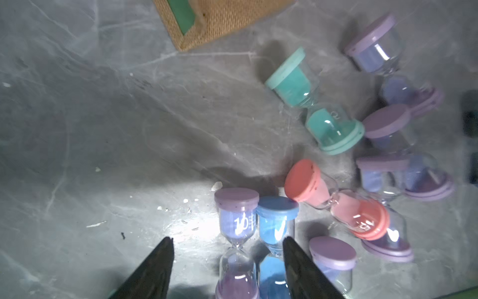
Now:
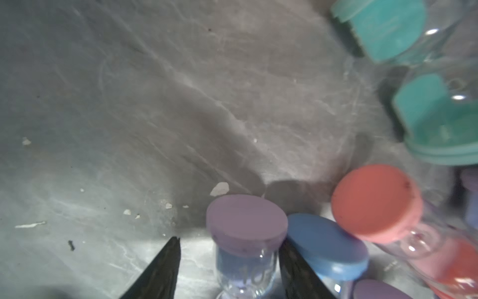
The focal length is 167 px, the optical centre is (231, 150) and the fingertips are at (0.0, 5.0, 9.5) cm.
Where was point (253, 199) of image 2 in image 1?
[238, 188]
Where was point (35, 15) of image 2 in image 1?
[108, 99]
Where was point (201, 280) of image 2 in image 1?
[210, 251]
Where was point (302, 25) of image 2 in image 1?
[253, 90]
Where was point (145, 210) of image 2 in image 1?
[171, 205]
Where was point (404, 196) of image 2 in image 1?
[311, 172]
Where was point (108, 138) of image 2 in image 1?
[147, 162]
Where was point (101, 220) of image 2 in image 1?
[143, 215]
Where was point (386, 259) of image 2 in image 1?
[327, 221]
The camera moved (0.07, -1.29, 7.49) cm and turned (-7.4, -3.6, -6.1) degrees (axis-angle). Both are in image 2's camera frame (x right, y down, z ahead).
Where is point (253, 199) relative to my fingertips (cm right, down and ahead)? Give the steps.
Same point in image 1: (238, 188)
Lens distortion: small
With the camera's turn undone = (238, 188) rotated by (7.4, 3.6, 6.1) degrees = (245, 167)
Disparity in y = 167 - 199 = -32 px
Pixels from centre = 167 - 150 = 17 px
Depth = (focal length * move down - pixels from centre * move ahead) / disparity = (167 * (-1.29) - 17 * 7.49) / (-32) = (-215.43 - 127.33) / (-32) = -342.76 / (-32) = 10.7 cm
Right of the camera = (x - centre x) * depth / focal length = (253 - 231) * 10.7 / 167 = 1.4 cm
Down from the camera = (y - centre y) * depth / focal length = (199 - 150) * 10.7 / 167 = 3.1 cm
From the fingertips = (right, down, depth) - fingertips = (1.4, 3.1, 10.7) - (0.0, 5.0, 9.5) = (1.4, -1.9, 1.2) cm
If I closed now, would that point be between the fingertips? no
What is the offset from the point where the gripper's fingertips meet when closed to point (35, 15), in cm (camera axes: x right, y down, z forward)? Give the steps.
Same point in image 1: (108, 99)
Lens distortion: small
With the camera's turn undone = (108, 99) rotated by (7.4, 3.6, 6.1) degrees = (125, 64)
Disparity in x = 125 - 35 = 90 px
Pixels from centre = 125 - 231 = -106 px
Depth = (focal length * move right - pixels from centre * move ahead) / disparity = (167 * 0.07 - (-106) * 7.49) / 90 = (11.69 - (-793.94)) / 90 = 805.63 / 90 = 9.0 cm
Right of the camera: about -10.5 cm
Down from the camera: about -6.8 cm
From the fingertips = (right, down, depth) - fingertips = (-10.5, -6.8, 9.0) - (0.0, 5.0, 9.5) = (-10.5, -11.8, -0.5) cm
If I closed now, would that point be between the fingertips? no
